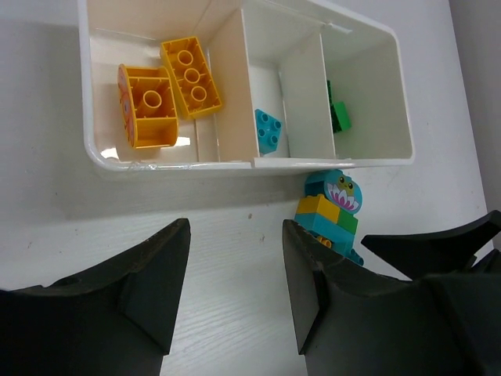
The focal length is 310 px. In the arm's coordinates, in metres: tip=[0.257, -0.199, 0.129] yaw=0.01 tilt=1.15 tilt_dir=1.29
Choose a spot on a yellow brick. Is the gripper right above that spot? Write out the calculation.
Yellow brick: at (317, 204)
Going straight down, the gripper lands at: (165, 235)
Error right in the picture ≈ 0.143 m
Error up in the picture ≈ 0.033 m
Picture right, in the arm's axes = (cos(yaw), sin(yaw)) = (cos(0.01), sin(0.01)) = (1.000, 0.010)
Picture up, in the arm's axes = (-sin(yaw), cos(yaw)) = (-0.010, 1.000)
Move = error right * picture right + error up * picture up = 0.143 * (1.000, 0.010) + 0.033 * (-0.010, 1.000) = (0.143, 0.034) m
Goal = tip + move = (0.257, -0.199) + (0.143, 0.034) = (0.400, -0.165) m
Distance to move = sqrt(0.143^2 + 0.034^2) = 0.147 m
Lined up (within 0.02 m)? 0.147 >= 0.02, so no
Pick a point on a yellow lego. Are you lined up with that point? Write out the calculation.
Yellow lego: at (196, 92)
Going straight down, the gripper lands at: (165, 235)
Error right in the picture ≈ 0.013 m
Error up in the picture ≈ 0.120 m
Picture right, in the arm's axes = (cos(yaw), sin(yaw)) = (cos(0.01), sin(0.01)) = (1.000, 0.010)
Picture up, in the arm's axes = (-sin(yaw), cos(yaw)) = (-0.010, 1.000)
Move = error right * picture right + error up * picture up = 0.013 * (1.000, 0.010) + 0.120 * (-0.010, 1.000) = (0.012, 0.120) m
Goal = tip + move = (0.257, -0.199) + (0.012, 0.120) = (0.269, -0.079) m
Distance to move = sqrt(0.012^2 + 0.120^2) = 0.121 m
Lined up (within 0.02 m)? 0.121 >= 0.02, so no
